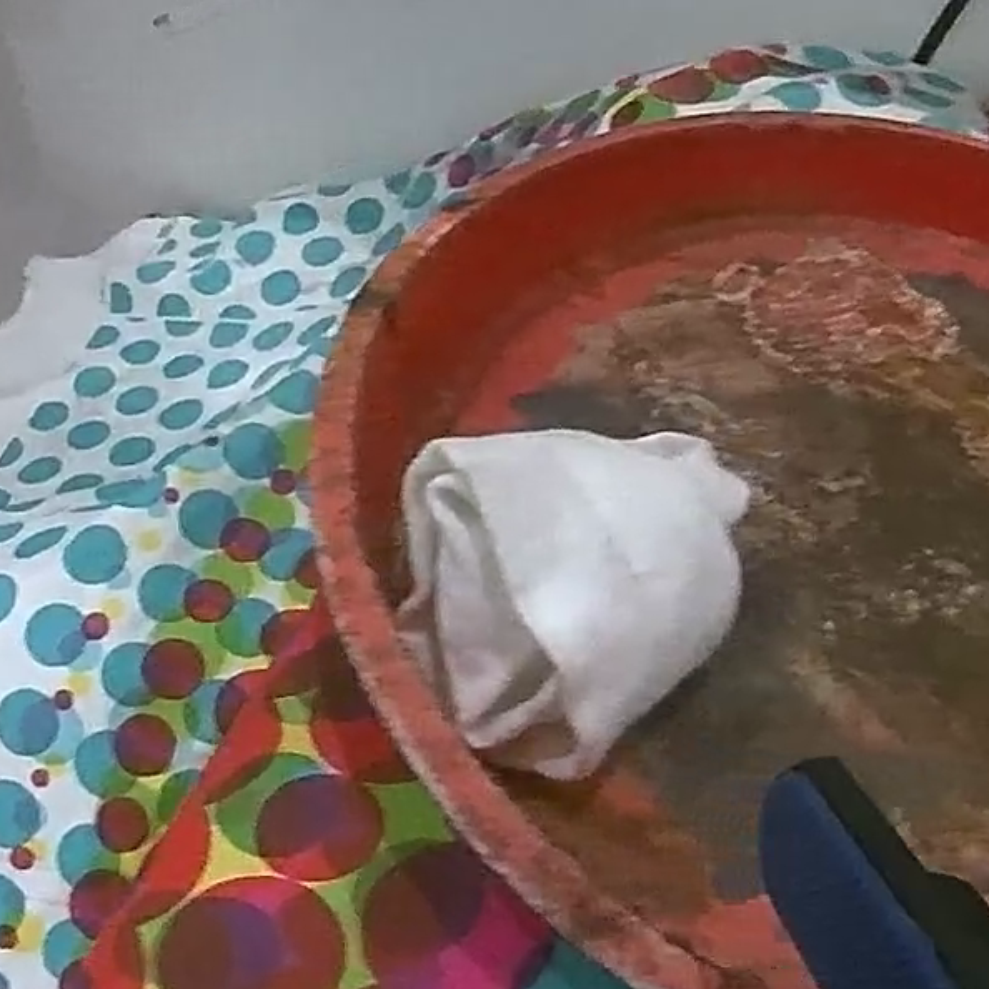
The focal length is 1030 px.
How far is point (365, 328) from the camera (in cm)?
24.5
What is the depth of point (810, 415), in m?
0.26
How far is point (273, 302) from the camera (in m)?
0.57
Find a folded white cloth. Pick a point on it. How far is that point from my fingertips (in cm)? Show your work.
Where the fingertips would meet: pixel (341, 742), depth ≈ 13.1 cm
Folded white cloth: pixel (573, 583), depth ≈ 17.5 cm
Ahead = object depth - fingertip depth = 17.5 - 13.1 = 4.4 cm
Right of the fingertips ≈ 4.0 cm
Down from the fingertips ≈ -1.6 cm
Total distance = √(ahead² + right² + down²) = √(4.4² + 4.0² + (-1.6)²) = 6.2 cm
